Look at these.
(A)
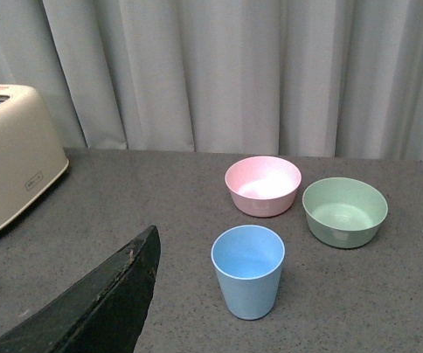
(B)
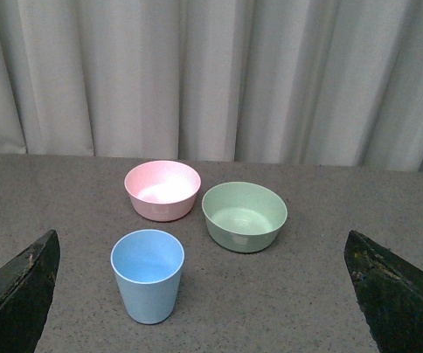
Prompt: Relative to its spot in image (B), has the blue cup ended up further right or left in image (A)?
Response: right

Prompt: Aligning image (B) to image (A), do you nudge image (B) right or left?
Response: right

